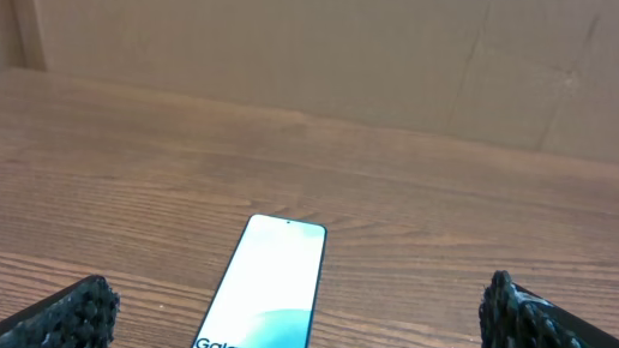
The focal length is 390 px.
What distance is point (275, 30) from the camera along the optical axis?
1.870ft

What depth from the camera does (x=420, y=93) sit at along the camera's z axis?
59.2 cm

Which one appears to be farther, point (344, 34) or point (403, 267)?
point (344, 34)

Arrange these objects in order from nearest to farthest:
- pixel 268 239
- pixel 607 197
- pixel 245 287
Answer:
pixel 245 287, pixel 268 239, pixel 607 197

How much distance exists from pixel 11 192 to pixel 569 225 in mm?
591

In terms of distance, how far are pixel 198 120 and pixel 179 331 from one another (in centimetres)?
34.5

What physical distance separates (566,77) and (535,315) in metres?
0.601

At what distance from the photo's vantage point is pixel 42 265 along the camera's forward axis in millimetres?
304

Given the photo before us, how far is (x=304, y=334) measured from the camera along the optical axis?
0.893 feet

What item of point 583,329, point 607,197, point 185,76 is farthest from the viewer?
point 185,76

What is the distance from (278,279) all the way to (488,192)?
0.305m

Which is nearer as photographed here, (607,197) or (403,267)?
(403,267)

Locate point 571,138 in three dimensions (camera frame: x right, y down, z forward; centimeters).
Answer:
(40.4, -5.5, 60.1)

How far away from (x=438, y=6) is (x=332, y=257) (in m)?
0.387

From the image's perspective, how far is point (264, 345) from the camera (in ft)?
0.858

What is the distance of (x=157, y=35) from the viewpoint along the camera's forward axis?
592 millimetres

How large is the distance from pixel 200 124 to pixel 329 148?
183 millimetres

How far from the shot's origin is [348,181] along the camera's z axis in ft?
1.524

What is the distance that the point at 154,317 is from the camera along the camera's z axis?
10.98 inches

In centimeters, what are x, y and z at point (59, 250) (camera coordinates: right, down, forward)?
(-20.7, 6.3, 31.9)

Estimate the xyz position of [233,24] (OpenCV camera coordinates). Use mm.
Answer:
(-114, -223, 573)

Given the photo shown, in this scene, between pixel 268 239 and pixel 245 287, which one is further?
pixel 268 239

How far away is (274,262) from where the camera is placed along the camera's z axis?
32.7cm
